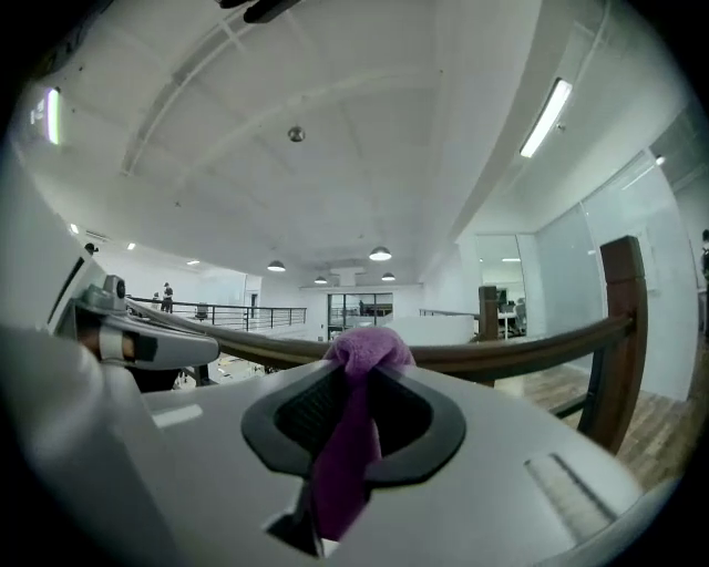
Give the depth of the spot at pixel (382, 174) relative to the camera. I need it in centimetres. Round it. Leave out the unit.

284

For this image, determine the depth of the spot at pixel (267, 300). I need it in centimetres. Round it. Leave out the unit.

586

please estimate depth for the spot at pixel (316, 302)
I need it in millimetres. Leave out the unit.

8075

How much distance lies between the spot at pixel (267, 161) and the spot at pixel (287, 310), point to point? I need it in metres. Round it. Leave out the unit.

5.80

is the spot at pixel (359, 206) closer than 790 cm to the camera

Yes.

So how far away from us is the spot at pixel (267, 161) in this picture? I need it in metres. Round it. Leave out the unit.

2.39

